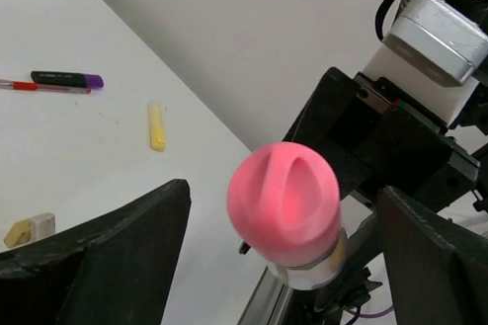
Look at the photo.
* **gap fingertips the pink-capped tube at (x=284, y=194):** 16 millimetres
